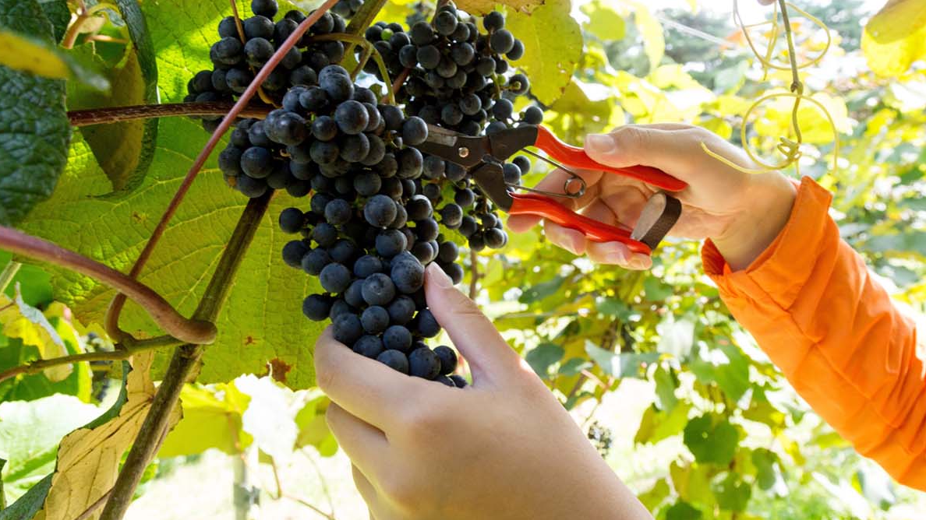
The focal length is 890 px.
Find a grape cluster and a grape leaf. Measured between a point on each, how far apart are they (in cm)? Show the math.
Grape cluster: pixel (461, 101), depth ≈ 57.4 cm
Grape leaf: pixel (79, 469), depth ≈ 52.5 cm
Gap across the image ≈ 31.6 cm
Depth gap = 57.4 − 52.5 = 4.9 cm
Straight-line distance = √(gap across the image² + depth gap²) = √(31.6² + 4.9²) = 32.0 cm
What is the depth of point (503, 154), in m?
0.583
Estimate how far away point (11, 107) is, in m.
0.346
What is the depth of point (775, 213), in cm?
85.3
